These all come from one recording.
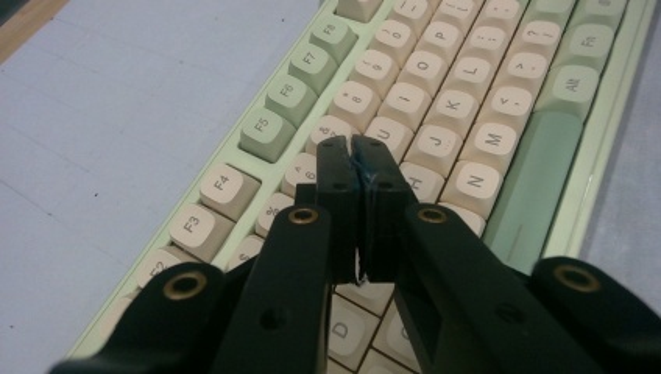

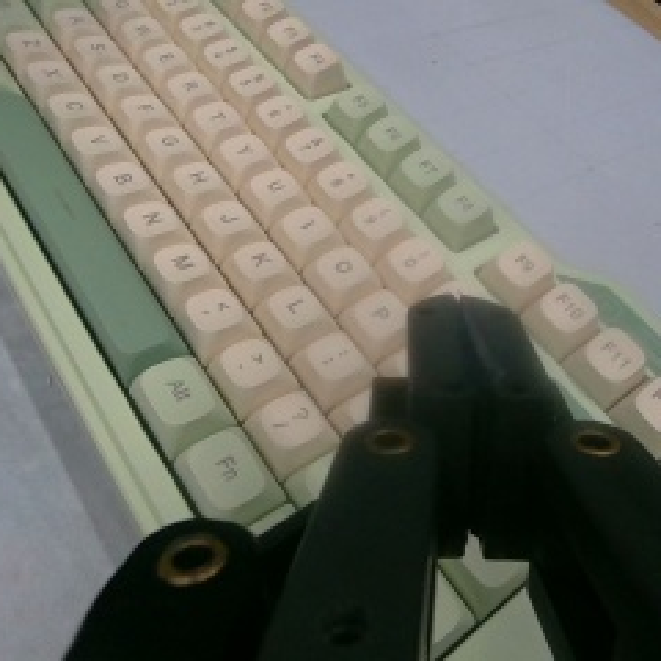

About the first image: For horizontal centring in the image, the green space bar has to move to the left.
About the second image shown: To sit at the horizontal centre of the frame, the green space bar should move right.
